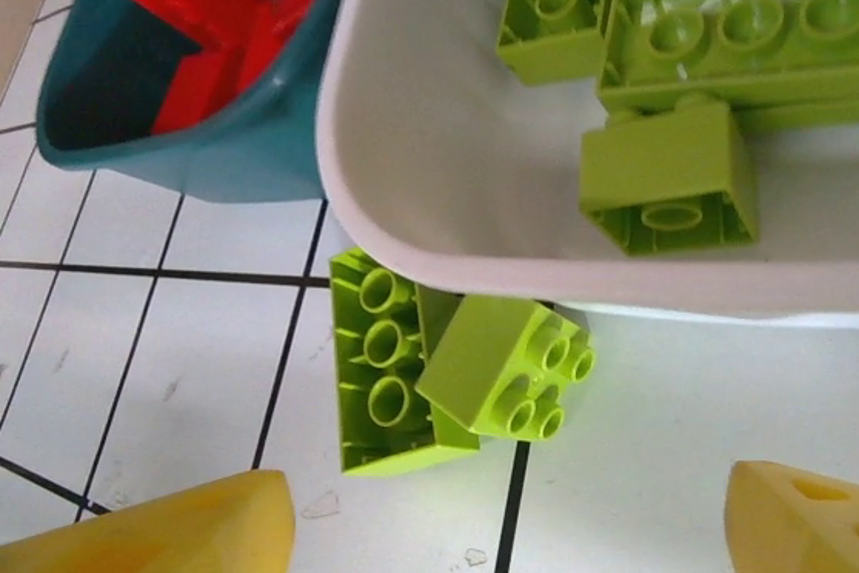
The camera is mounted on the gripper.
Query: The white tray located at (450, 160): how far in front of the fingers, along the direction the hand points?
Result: approximately 9.1 cm
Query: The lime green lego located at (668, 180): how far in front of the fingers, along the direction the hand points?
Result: approximately 4.8 cm
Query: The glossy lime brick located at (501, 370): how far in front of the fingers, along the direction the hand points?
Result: approximately 4.0 cm
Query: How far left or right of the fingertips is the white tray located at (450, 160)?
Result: 1.4 cm left
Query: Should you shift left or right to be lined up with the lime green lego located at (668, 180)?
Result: right
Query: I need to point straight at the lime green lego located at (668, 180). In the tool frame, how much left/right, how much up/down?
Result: 3.3 cm right / 3.5 cm up
